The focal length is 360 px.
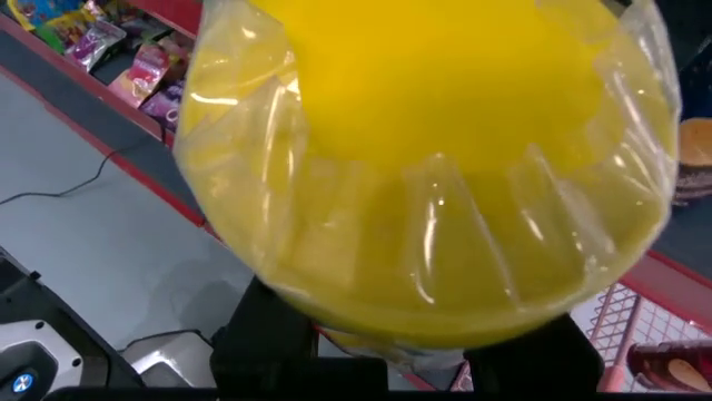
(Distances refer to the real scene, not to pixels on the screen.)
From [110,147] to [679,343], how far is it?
5.090 feet

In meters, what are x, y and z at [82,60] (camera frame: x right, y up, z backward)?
(-0.669, 0.342, -0.890)

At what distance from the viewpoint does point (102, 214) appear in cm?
124.5

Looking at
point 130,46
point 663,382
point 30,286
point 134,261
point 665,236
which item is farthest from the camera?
point 134,261

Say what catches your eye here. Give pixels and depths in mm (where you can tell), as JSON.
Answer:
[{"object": "pink wire cart", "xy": [606, 318]}, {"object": "low red-edged shelf", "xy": [122, 142], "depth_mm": 1280}, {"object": "cable", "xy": [78, 186]}, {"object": "maroon tube", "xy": [668, 362], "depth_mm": 492}]

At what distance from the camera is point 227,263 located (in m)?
1.174

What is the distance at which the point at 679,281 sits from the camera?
0.276 metres

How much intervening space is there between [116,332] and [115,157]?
0.588 m

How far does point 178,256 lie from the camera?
118.2cm

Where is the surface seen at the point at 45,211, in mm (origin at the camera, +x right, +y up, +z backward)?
(-1070, -36, -1251)

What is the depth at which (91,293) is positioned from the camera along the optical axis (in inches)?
44.88

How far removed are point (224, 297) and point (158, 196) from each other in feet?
1.425

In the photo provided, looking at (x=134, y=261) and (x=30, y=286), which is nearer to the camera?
(x=30, y=286)

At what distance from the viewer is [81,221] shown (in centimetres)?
123.5

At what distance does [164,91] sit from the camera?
866 mm

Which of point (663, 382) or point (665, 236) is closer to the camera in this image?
point (665, 236)

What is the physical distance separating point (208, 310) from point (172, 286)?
0.469 feet

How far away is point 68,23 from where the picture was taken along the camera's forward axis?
0.925 m
